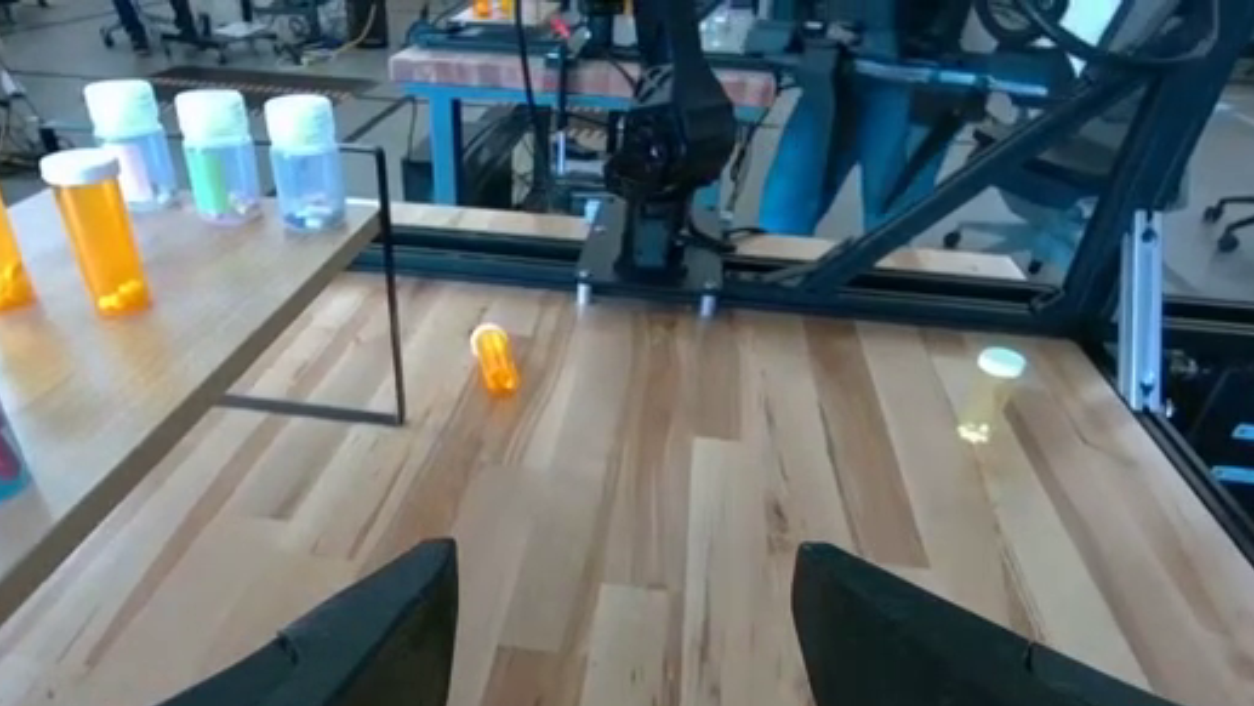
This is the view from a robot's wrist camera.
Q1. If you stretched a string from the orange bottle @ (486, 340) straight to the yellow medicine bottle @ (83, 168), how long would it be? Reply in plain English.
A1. Just about 31.0 cm.

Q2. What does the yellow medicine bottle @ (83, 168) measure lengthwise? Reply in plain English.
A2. Around 6.6 cm long.

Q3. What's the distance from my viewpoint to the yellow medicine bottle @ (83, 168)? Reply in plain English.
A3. Around 30.1 cm.

